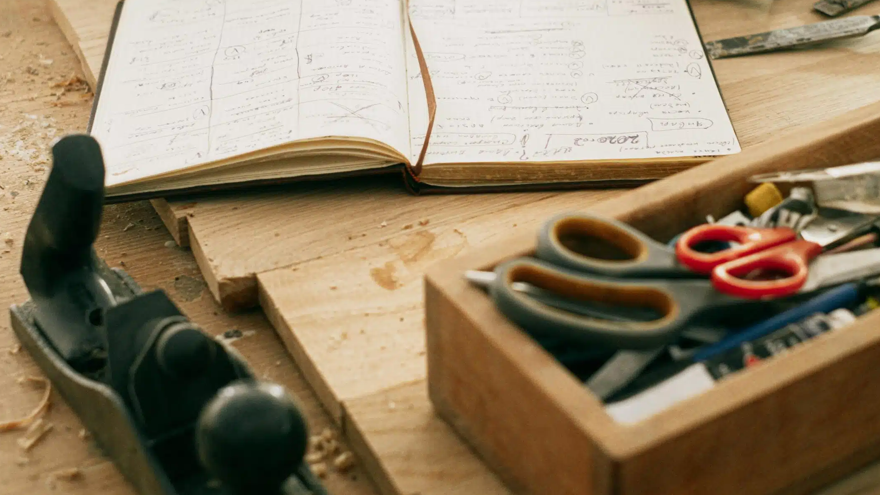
Q: How much distance separates the camera from the notebook page near (x=563, y=66)?
A: 75.8 cm
Q: Distance of the open notebook from the lens?
A: 74.4 cm
